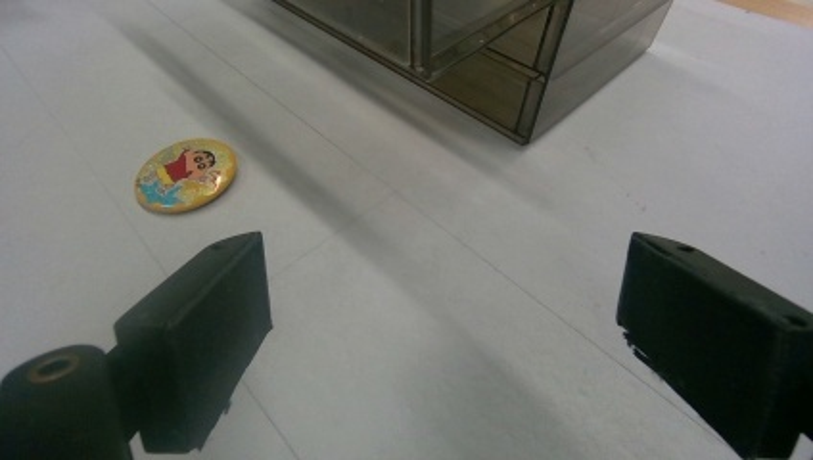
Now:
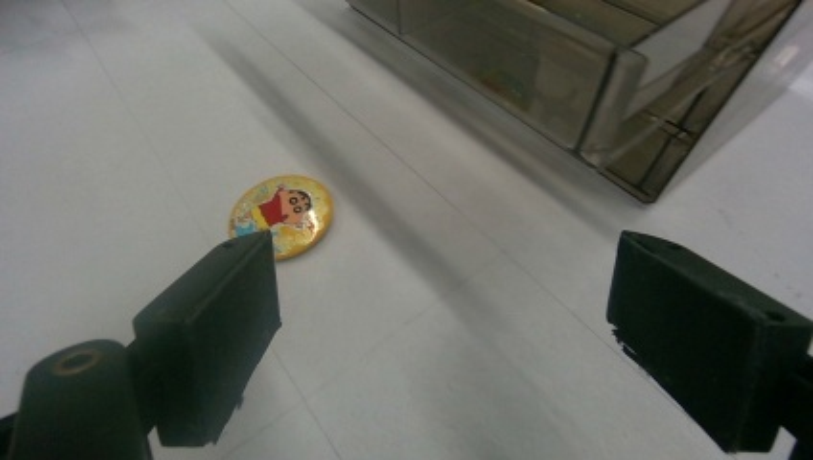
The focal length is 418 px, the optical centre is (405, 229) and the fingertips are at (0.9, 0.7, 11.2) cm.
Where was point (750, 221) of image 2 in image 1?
[611, 155]
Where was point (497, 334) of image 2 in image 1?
[388, 259]
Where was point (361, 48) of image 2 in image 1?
[271, 30]
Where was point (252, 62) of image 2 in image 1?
[163, 45]
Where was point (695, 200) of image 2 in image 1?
[565, 141]
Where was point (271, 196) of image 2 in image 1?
[177, 157]
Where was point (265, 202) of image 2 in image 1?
[171, 162]
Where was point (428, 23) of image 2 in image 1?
out of view
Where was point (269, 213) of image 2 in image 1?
[175, 171]
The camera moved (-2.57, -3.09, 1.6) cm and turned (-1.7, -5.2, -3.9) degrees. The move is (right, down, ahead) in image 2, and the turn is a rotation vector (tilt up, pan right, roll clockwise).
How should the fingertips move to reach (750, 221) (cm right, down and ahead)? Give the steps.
Match in image 1: (611, 155)
Lens distortion: small
With the camera's turn undone = (611, 155) rotated by (1.7, 5.2, 3.9) degrees = (667, 154)
Parallax in x = 667 − 750 = -83 px
Pixels from centre = 667 − 405 = 262 px
Depth = (focal length × move right − pixels from centre × move ahead) ÷ parallax = (418 × (-2.57) − 262 × 1.6) ÷ (-83) = (-1074.26 − 419.2) ÷ (-83) = -1493.46 ÷ (-83) = 18.0 cm
Right of the camera ≈ 15.0 cm
Down from the camera ≈ -0.3 cm
From the fingertips = (right, down, depth) − fingertips = (15.0, -0.3, 18.0) − (0.9, 0.7, 11.2) = (14.1, -1.0, 6.8) cm
Would closing now pinch that exact spot? no
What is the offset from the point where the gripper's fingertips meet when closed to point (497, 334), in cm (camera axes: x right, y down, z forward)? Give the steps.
Match in image 1: (388, 259)
Lens distortion: small
With the camera's turn undone = (388, 259) rotated by (1.7, 5.2, 3.9) degrees = (424, 247)
Parallax in y = 247 − 334 = -87 px
Pixels from centre = 247 − 229 = 18 px
Depth = (focal length × move down − pixels from centre × move ahead) ÷ parallax = (418 × (-3.09) − 18 × 1.6) ÷ (-87) = (-1291.62 − 28.8) ÷ (-87) = -1320.42 ÷ (-87) = 15.2 cm
Right of the camera = (x − centre x) × depth ÷ focal length = (497 − 405) × 15.2 ÷ 418 = 3.3 cm
Down from the camera = (y − centre y) × depth ÷ focal length = (334 − 229) × 15.2 ÷ 418 = 3.8 cm
From the fingertips = (right, down, depth) − fingertips = (3.3, 3.8, 15.2) − (0.9, 0.7, 11.2) = (2.4, 3.1, 4.0) cm
Would closing now pinch that exact spot? no
